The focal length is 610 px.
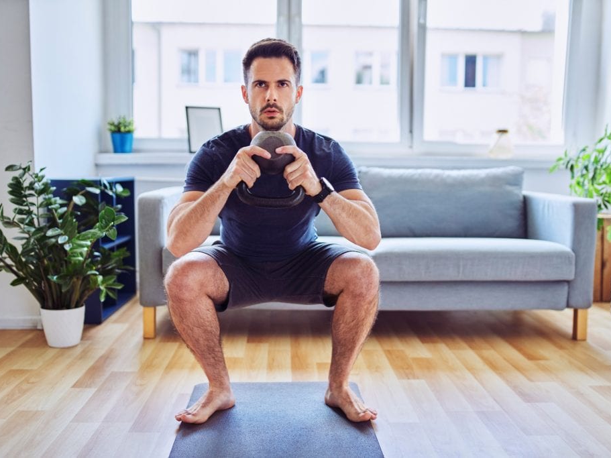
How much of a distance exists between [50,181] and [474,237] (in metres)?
2.09

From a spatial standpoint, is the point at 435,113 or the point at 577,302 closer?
the point at 577,302

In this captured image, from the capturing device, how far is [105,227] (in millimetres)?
2498

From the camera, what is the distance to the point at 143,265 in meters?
2.66

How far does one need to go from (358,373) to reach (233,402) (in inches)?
21.2

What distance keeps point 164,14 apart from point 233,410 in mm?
2710

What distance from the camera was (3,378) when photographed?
85.2 inches

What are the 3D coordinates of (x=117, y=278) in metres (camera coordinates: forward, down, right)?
(3.45, 0.28, -1.06)

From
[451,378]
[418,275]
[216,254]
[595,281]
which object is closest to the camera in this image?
[216,254]

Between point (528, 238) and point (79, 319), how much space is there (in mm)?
2221

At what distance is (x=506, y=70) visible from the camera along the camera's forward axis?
385cm

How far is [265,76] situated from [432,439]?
117cm

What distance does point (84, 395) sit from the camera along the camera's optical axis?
202 cm

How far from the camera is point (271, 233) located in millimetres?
1903

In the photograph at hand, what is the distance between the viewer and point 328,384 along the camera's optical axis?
1933 millimetres

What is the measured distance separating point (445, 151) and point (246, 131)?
6.95 feet

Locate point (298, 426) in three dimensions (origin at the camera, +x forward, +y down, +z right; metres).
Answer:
(1.77, 0.58, -0.02)

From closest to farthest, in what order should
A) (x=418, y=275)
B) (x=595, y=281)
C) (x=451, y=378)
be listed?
(x=451, y=378)
(x=418, y=275)
(x=595, y=281)

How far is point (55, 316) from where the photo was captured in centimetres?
252

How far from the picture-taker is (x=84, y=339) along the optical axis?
267 centimetres

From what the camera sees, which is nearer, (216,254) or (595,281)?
(216,254)

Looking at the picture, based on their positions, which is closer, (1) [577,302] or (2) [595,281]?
(1) [577,302]

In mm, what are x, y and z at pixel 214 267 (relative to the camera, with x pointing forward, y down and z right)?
(1815, 116, -270)
